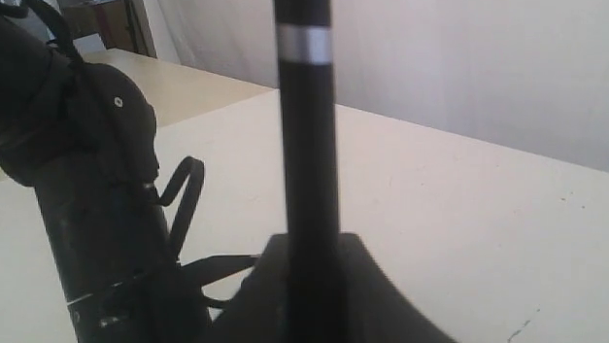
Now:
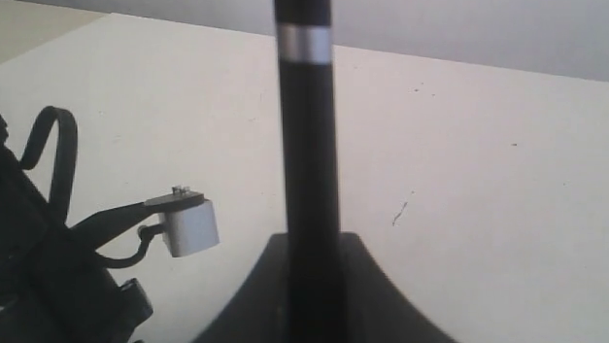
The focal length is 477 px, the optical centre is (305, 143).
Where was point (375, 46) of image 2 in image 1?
[525, 146]
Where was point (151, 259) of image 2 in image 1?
hidden
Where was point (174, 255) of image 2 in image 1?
hidden
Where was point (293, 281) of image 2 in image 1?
on the gripper
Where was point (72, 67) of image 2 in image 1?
[234, 131]
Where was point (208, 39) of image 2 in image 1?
[353, 120]
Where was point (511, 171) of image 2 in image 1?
out of view
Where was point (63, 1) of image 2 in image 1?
[242, 75]
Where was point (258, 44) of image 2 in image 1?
[399, 129]
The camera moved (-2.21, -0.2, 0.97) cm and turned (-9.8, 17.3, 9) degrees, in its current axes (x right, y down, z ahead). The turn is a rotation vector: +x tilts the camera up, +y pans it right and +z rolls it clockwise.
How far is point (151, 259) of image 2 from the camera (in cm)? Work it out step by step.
Match in image 1: hidden, so can't triangulate
Depth by eye ≈ 37.3 cm
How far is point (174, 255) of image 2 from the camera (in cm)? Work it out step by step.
Match in image 1: hidden, so can't triangulate
Depth by eye ≈ 22.3 cm
